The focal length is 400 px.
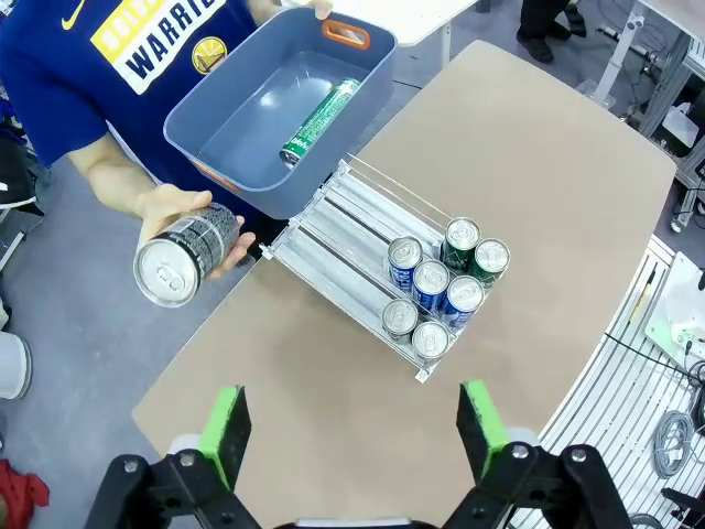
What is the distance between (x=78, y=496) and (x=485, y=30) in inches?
138.39

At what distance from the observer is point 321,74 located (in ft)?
1.830

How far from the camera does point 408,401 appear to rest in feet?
2.072

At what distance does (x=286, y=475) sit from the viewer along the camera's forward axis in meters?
0.615

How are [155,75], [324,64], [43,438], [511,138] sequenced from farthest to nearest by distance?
[43,438] → [511,138] → [324,64] → [155,75]

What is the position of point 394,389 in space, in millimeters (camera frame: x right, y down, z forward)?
(69, 204, 641)

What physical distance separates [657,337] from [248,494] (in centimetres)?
90.7

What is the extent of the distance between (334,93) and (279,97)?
105mm

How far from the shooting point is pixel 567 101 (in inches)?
30.47

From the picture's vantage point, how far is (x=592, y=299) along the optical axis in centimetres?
63.6

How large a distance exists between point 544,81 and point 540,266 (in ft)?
1.562

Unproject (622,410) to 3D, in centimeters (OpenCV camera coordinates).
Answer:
(57.9, 30.8, 67.6)

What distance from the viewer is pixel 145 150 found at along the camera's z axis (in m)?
0.590

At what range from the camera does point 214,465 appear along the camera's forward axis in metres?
0.094

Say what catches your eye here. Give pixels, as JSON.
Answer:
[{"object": "green can", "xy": [321, 120]}]

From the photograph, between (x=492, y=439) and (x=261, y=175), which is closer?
(x=492, y=439)

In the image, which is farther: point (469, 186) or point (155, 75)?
point (469, 186)

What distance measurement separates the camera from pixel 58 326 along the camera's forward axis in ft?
5.752
